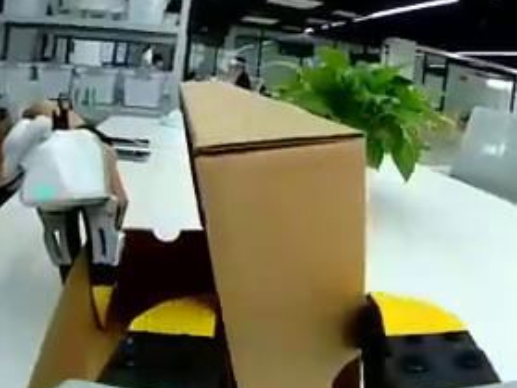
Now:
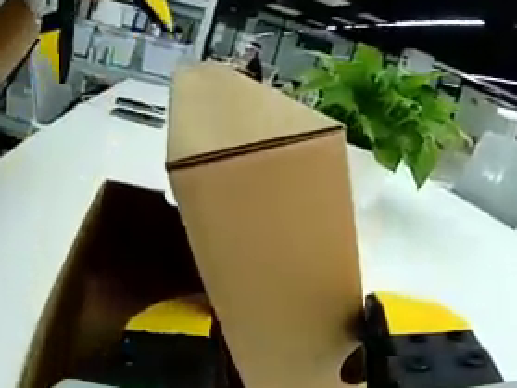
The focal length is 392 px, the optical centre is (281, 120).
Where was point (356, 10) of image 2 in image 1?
[330, 8]
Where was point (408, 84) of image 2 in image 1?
[379, 79]
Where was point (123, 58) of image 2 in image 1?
[105, 96]
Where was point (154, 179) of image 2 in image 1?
[146, 217]
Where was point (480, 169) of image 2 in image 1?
[479, 146]
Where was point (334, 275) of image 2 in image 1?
moved
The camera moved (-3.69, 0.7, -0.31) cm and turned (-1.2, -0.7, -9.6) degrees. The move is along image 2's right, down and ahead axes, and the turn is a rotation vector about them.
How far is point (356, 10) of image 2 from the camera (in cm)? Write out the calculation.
In image 1: (330, 8)
Lens distortion: small
Corrected for the turn = (330, 8) rotated by (1.2, 0.7, 9.6) degrees = (354, 9)
Parallax in x = 354 − 356 = -2 px, too small to triangulate
Estimated depth ≈ 508.8 cm
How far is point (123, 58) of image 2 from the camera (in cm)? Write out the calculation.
In image 1: (105, 96)
Lens distortion: too large to triangulate
Estimated depth ≈ 238.7 cm
